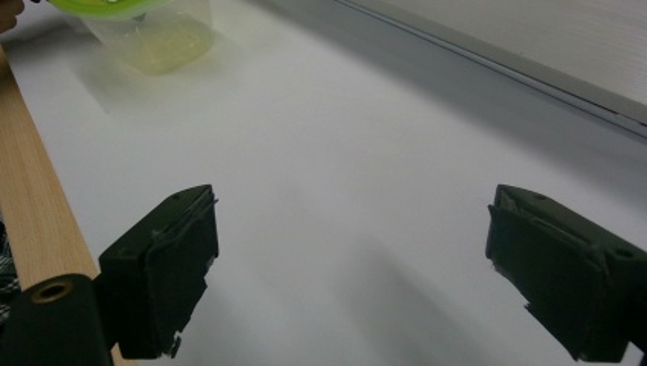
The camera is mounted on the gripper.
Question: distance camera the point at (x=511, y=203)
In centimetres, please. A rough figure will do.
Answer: 8

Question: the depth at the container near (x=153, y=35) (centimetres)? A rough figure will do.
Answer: 28

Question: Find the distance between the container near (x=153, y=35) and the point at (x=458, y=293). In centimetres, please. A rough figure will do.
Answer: 30

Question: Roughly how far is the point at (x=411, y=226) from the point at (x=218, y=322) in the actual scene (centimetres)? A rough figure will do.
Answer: 10

